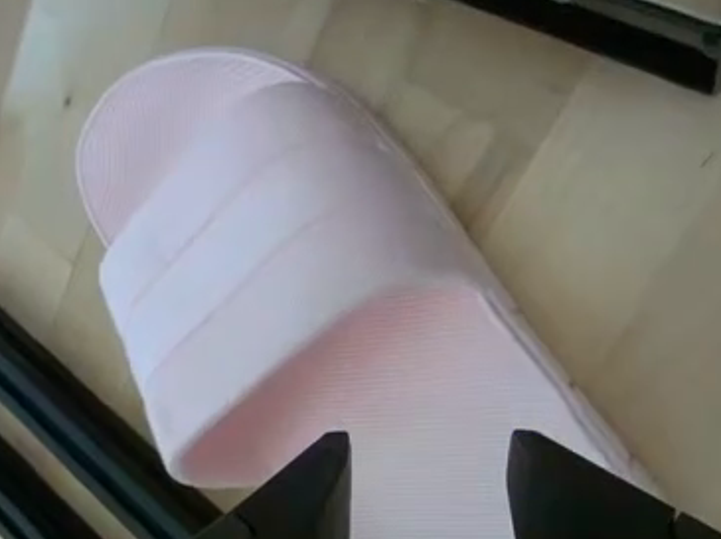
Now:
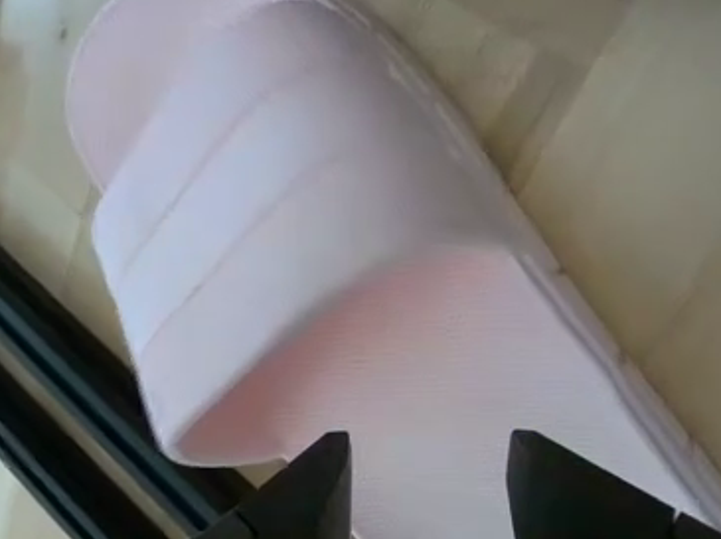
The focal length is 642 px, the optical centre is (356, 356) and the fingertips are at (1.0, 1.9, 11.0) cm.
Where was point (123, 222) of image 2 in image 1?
[135, 261]
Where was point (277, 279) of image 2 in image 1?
[282, 309]
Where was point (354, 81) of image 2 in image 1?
[349, 150]
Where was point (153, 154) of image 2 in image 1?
[169, 204]
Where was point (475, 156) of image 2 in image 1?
[446, 214]
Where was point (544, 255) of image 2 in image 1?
[504, 297]
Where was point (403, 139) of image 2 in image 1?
[390, 197]
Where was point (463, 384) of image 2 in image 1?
[438, 407]
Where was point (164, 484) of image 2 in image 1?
[143, 515]
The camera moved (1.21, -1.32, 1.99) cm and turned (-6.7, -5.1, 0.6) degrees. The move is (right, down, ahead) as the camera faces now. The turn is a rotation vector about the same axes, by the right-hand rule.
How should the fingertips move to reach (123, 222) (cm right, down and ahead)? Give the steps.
In image 1: (135, 261)
Lens distortion: small
Without the rotation = (135, 261) rotated by (6.7, 5.1, -0.6) degrees = (191, 188)
Parallax in x = 191 − 123 = 68 px
Pixels from centre = 191 − 356 = -165 px
Depth = (focal length × move right − pixels from centre × move ahead) ÷ parallax = (642 × 1.21 − (-165) × 1.99) ÷ 68 = (776.82 − (-328.35)) ÷ 68 = 1105.17 ÷ 68 = 16.3 cm
Right of the camera = (x − centre x) × depth ÷ focal length = (123 − 356) × 16.3 ÷ 642 = -5.9 cm
Down from the camera = (y − centre y) × depth ÷ focal length = (222 − 356) × 16.3 ÷ 642 = -3.4 cm
Offset = (right, down, depth) − fingertips = (-5.9, -3.4, 16.3) − (1.0, 1.9, 11.0) = (-6.9, -5.3, 5.3) cm
Between the fingers? no
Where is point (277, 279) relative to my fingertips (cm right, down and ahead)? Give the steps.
In image 1: (282, 309)
Lens distortion: small
Without the rotation = (282, 309) rotated by (6.7, 5.1, -0.6) degrees = (338, 234)
Parallax in x = 338 − 277 = 61 px
Pixels from centre = 338 − 356 = -18 px
Depth = (focal length × move right − pixels from centre × move ahead) ÷ parallax = (642 × 1.21 − (-18) × 1.99) ÷ 61 = (776.82 − (-35.82)) ÷ 61 = 812.64 ÷ 61 = 13.3 cm
Right of the camera = (x − centre x) × depth ÷ focal length = (277 − 356) × 13.3 ÷ 642 = -1.6 cm
Down from the camera = (y − centre y) × depth ÷ focal length = (279 − 356) × 13.3 ÷ 642 = -1.6 cm
Offset = (right, down, depth) − fingertips = (-1.6, -1.6, 13.3) − (1.0, 1.9, 11.0) = (-2.6, -3.5, 2.3) cm
Between the fingers? no
